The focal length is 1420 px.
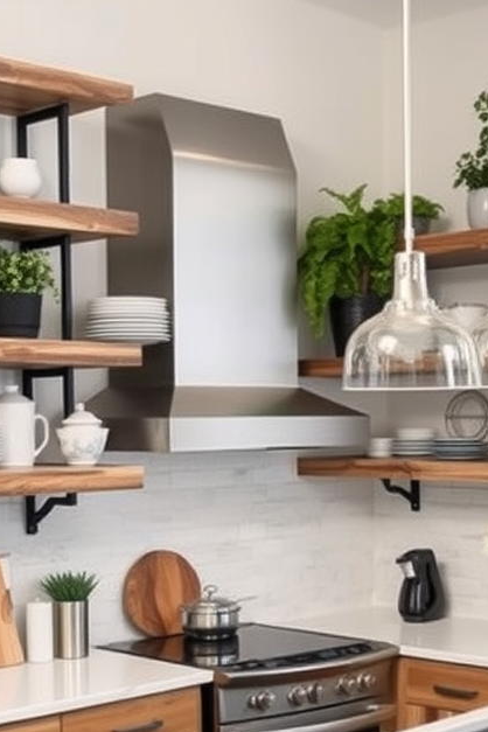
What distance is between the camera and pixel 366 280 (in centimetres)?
506

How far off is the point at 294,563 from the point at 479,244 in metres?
1.36

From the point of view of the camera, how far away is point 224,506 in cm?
504

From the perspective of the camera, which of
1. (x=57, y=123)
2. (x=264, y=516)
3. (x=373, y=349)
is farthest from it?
(x=264, y=516)

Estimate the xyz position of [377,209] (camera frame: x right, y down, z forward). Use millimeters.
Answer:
(464, -534, 5007)

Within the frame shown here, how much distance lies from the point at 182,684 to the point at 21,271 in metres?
1.26

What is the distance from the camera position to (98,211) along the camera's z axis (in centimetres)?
421

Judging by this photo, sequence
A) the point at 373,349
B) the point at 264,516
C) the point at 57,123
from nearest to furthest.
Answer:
the point at 373,349, the point at 57,123, the point at 264,516

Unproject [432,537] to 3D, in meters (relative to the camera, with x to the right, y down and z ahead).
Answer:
(0.72, 0.66, 5.41)

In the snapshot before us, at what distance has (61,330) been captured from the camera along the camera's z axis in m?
4.30

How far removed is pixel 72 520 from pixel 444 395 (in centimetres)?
160

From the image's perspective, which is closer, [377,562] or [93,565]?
[93,565]

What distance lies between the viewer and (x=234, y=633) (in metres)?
4.48

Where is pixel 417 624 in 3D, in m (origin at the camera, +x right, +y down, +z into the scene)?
(0.63, 0.93, 5.08)

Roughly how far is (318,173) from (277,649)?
6.20ft

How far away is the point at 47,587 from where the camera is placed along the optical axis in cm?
441

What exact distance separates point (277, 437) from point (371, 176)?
149 centimetres

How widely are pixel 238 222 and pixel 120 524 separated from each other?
106 centimetres

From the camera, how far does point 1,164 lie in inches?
169

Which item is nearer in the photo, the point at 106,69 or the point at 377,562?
the point at 106,69

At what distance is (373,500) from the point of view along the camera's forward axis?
221 inches

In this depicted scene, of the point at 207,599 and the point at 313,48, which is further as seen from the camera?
the point at 313,48

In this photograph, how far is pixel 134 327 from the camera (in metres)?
4.41
